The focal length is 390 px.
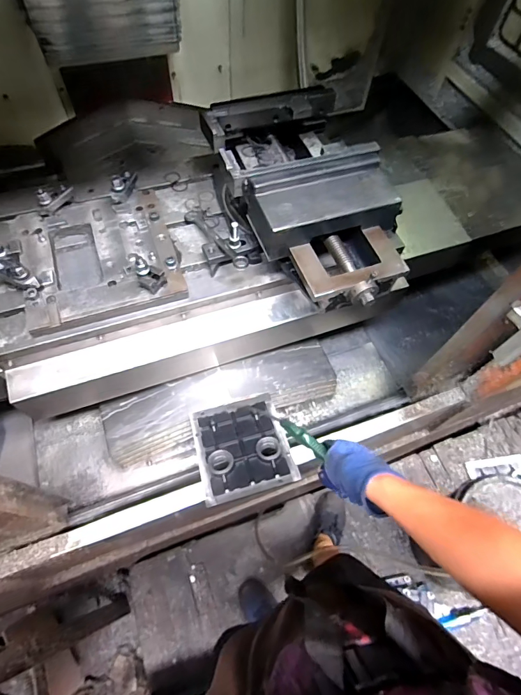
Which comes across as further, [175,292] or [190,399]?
[190,399]

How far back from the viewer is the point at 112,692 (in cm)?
115.0

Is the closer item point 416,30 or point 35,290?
point 35,290

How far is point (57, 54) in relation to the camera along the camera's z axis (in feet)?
3.928

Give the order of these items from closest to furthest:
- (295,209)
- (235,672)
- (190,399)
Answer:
(235,672) → (295,209) → (190,399)

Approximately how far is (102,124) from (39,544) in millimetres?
1388

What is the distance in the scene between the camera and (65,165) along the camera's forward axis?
145.2 cm

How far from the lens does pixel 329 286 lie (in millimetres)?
753

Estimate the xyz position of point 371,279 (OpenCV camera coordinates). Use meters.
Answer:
(0.217, -0.132, 0.756)

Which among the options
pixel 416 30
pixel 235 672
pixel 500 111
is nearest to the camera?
pixel 235 672

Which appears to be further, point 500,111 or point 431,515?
point 500,111

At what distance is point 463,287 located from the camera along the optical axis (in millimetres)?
1424

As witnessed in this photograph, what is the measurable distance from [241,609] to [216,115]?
1269mm

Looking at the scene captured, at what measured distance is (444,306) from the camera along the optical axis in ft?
4.565

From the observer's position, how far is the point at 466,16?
1306mm

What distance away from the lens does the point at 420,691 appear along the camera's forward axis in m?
0.284

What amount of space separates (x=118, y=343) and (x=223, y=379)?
0.914 feet

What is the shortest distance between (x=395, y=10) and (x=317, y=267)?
4.222 ft

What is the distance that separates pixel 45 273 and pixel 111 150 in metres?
0.881

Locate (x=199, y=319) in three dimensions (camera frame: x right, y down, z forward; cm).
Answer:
(-15.3, -7.1, 97.7)

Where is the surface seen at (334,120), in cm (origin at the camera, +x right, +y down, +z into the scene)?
(33.5, -102.2, 175.1)

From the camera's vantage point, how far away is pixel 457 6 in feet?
4.298

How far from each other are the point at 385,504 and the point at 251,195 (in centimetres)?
62.7
